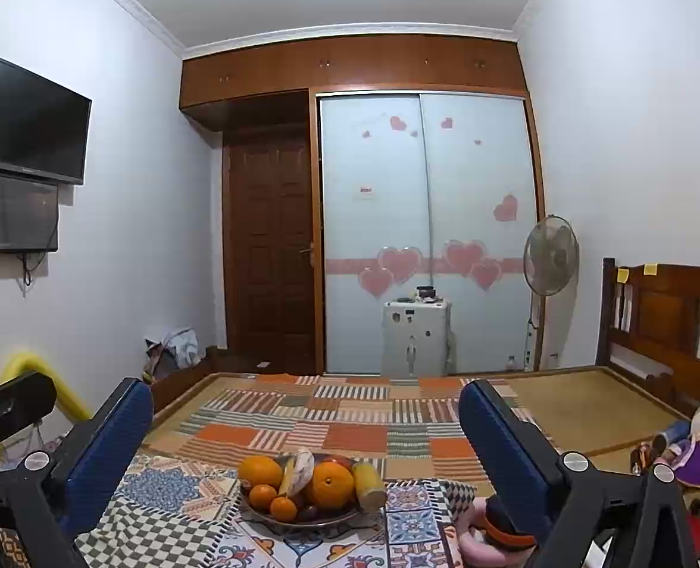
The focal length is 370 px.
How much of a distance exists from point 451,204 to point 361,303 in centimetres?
86.8

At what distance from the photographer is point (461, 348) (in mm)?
2323

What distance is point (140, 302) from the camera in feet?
6.373

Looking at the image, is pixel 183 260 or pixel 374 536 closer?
pixel 374 536

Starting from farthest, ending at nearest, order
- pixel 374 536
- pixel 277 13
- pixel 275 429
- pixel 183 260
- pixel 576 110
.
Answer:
pixel 183 260, pixel 277 13, pixel 576 110, pixel 275 429, pixel 374 536

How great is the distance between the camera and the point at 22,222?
97.2cm

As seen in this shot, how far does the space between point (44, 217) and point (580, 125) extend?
8.628 ft

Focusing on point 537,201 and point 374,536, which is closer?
point 374,536

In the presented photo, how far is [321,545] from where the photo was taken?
363 millimetres

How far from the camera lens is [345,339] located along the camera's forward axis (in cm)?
239.7

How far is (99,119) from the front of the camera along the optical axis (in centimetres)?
146.1

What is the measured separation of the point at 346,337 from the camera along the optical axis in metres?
2.397

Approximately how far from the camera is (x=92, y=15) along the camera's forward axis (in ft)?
3.927

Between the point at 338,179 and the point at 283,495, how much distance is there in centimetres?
215.4

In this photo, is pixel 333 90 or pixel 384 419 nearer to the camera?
pixel 384 419

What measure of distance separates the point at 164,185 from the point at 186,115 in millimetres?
698

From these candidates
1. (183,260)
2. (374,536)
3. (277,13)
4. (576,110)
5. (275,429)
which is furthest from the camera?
(183,260)

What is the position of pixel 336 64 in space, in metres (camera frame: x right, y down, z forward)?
(-0.056, -1.522, 2.236)

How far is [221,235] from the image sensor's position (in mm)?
3026

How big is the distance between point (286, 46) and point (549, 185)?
6.755 ft

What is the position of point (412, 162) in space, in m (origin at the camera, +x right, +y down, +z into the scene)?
(0.419, -0.786, 2.298)

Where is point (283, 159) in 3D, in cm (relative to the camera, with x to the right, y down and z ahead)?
(-54.8, -105.3, 295.5)

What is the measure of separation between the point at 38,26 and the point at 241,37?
162.6cm
